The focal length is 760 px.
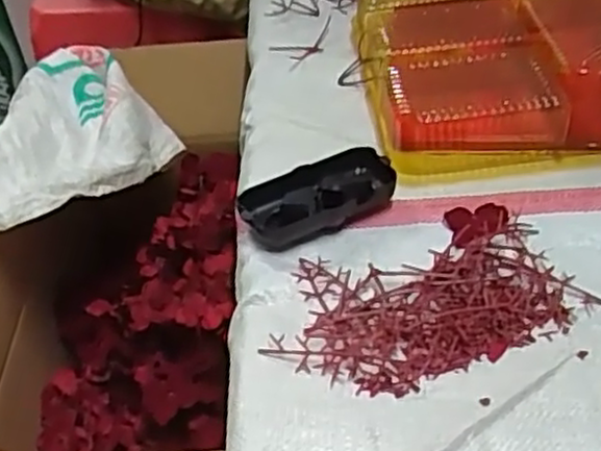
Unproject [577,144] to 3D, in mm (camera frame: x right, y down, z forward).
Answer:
(208, -61, 564)

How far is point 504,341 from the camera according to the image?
0.44 metres

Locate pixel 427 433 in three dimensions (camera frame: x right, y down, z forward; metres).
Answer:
(0.066, 0.107, 0.394)

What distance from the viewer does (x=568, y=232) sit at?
0.50m

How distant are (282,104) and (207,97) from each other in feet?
1.22

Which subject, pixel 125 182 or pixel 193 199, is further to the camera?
pixel 193 199

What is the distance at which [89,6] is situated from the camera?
115.6 cm

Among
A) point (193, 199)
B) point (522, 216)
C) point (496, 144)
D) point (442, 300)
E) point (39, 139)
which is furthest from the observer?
point (193, 199)

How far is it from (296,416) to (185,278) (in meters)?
0.43

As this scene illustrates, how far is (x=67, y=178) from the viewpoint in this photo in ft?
2.48

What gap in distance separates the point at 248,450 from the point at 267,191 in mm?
200

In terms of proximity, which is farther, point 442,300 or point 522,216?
point 522,216

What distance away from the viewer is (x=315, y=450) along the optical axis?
1.276 feet

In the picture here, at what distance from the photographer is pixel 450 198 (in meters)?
0.54

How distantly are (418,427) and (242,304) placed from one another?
0.14 metres

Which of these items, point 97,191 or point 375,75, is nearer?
point 375,75

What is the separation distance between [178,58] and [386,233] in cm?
55.5

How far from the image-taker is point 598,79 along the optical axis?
21.97 inches

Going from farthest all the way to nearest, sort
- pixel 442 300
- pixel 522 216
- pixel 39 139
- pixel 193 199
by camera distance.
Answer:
pixel 193 199 → pixel 39 139 → pixel 522 216 → pixel 442 300

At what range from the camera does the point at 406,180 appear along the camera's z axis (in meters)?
0.55

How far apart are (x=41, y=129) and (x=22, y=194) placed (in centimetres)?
12.0

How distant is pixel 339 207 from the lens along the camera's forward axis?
508 millimetres

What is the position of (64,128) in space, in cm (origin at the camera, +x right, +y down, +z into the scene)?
(-26.4, -10.8, 85.2)
